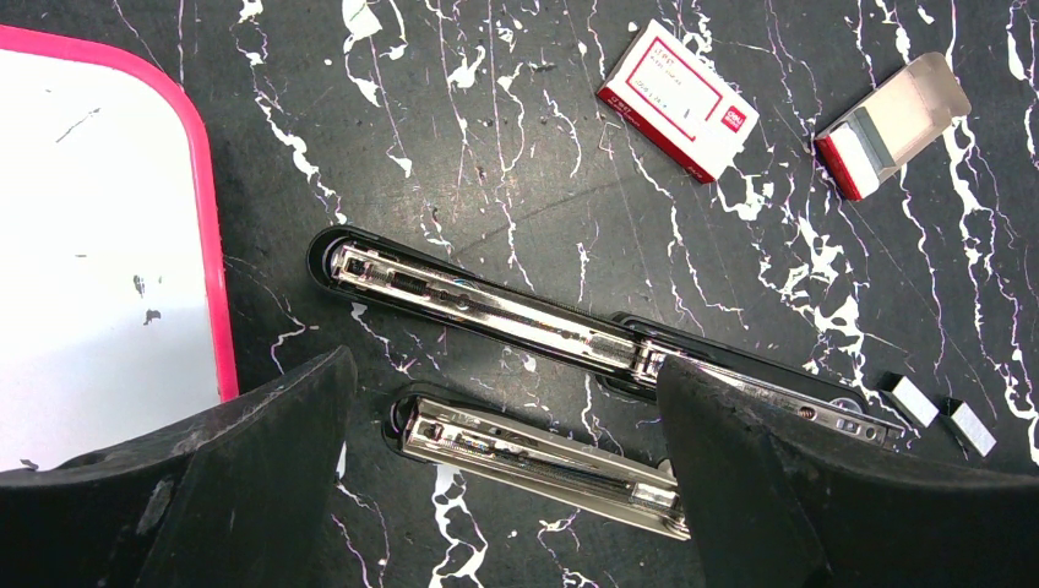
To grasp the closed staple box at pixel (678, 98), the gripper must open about 4.1 cm.
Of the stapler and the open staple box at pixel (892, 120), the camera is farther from the open staple box.
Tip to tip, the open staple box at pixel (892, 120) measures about 7.8 cm.
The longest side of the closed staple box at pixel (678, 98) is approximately 7.0 cm.
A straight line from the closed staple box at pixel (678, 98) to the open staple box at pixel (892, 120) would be 12.1 cm long.
